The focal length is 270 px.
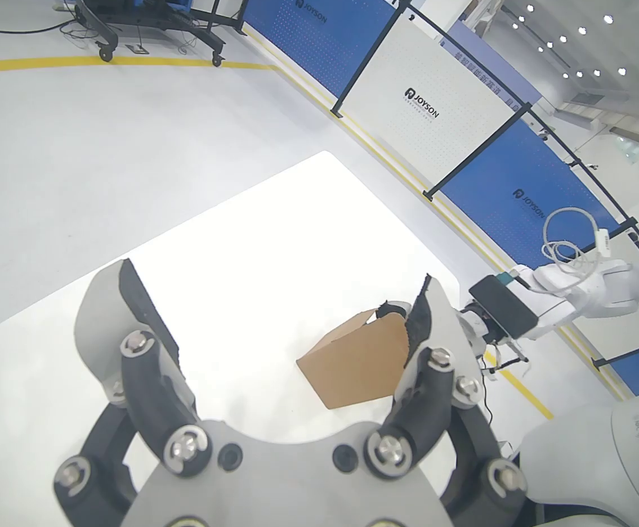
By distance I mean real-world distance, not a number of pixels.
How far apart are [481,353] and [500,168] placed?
3041mm

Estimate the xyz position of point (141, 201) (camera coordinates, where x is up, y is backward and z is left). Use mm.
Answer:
(266, -1061, 756)

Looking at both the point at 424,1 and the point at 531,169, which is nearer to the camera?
the point at 531,169

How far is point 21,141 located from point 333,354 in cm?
144.0

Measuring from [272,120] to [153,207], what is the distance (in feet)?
4.76

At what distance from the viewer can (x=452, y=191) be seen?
3.06 m

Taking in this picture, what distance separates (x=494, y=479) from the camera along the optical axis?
0.214 feet

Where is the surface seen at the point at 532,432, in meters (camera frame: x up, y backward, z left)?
(-0.351, -0.565, -0.446)

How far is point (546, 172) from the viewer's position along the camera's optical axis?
102.72 inches

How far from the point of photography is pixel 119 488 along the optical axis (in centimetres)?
6.0

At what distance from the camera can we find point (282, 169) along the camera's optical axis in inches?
72.00

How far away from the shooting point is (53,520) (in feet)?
0.51

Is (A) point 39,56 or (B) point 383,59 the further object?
(B) point 383,59

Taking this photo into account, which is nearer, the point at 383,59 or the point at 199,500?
the point at 199,500

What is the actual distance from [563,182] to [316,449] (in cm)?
348.6

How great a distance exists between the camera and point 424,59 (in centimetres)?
255.3

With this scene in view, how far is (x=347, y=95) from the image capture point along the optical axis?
300.5 cm
